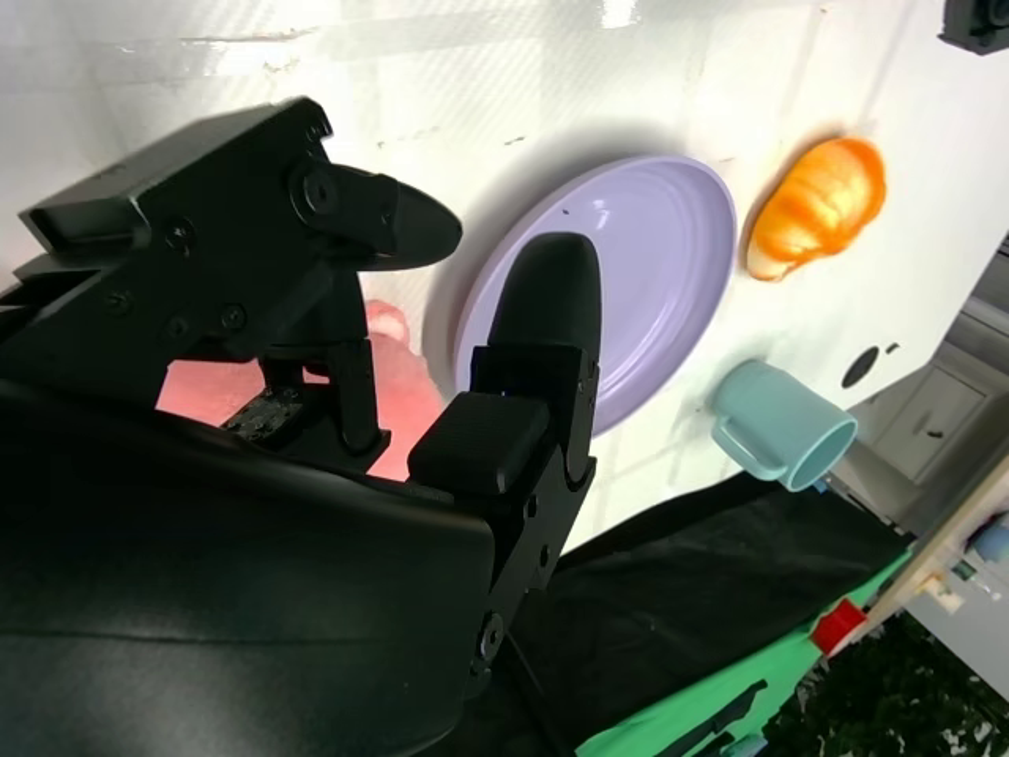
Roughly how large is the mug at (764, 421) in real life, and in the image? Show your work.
Physical size ≈ 11.0 cm
Opposite edges: (718, 390), (831, 465)
Size in pixels = √((831 − 718)² + (465 − 390)²) = 136 px
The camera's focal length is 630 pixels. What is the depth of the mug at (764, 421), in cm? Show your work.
Distance from the camera = focal length × physical size ÷ size in pixels = 630 × 11.0 ÷ 136 = 51.0 cm
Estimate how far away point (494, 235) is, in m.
0.307
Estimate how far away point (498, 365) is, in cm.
13.1
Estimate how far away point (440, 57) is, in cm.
24.1
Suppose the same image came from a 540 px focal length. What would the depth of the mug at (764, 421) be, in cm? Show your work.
Distance from the camera = focal length × physical size ÷ size in pixels = 540 × 11.0 ÷ 136 = 43.7 cm
